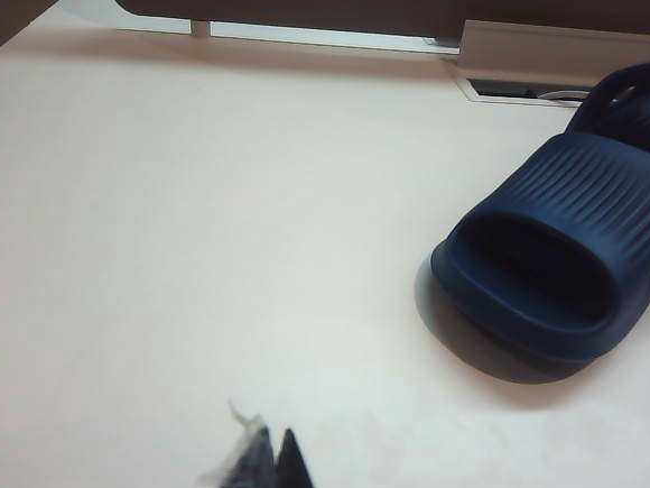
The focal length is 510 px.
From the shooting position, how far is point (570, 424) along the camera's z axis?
0.245 metres

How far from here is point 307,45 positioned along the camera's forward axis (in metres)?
0.660

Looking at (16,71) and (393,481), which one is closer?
(393,481)

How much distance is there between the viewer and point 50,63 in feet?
1.747

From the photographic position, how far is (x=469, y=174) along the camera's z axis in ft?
1.404

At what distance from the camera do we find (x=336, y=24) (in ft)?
2.043

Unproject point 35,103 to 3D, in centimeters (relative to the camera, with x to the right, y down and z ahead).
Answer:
(-25.9, -12.5, 45.6)

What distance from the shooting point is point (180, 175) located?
0.386 metres

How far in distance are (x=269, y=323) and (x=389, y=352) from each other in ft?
0.217

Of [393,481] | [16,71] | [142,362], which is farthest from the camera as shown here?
[16,71]

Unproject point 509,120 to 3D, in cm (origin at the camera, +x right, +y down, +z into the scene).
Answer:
(18.9, -12.7, 52.5)

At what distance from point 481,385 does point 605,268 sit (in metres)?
0.084

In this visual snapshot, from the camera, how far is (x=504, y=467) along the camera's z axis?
0.735 ft

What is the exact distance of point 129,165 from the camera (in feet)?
1.278

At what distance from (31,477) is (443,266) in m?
0.216

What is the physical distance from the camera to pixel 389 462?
0.723 ft

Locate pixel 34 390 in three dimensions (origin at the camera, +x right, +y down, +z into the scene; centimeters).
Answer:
(-13.2, 6.7, 23.1)

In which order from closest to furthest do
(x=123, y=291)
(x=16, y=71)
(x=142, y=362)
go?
(x=142, y=362) < (x=123, y=291) < (x=16, y=71)

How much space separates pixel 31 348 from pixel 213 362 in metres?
0.088

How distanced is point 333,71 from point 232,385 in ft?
1.454

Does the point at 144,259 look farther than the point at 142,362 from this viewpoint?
Yes

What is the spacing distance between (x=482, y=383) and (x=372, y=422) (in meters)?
0.064
